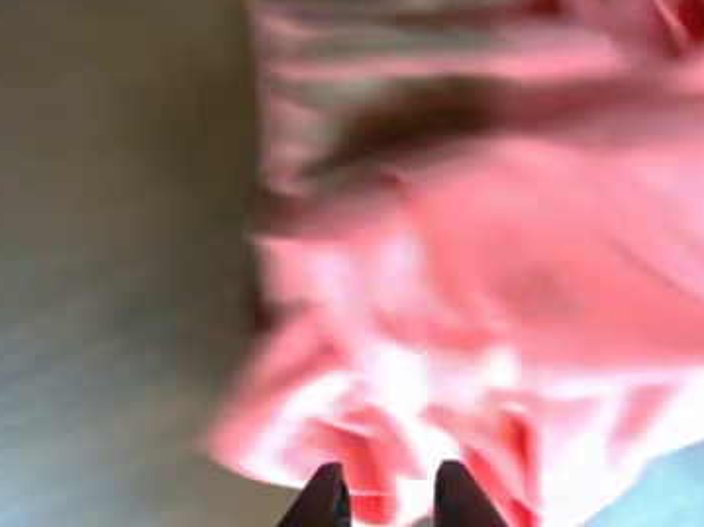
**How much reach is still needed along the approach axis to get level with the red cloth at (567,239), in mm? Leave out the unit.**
78

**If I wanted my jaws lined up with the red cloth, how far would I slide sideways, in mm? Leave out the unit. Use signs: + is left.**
-43

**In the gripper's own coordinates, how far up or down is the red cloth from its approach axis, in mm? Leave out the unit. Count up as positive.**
8

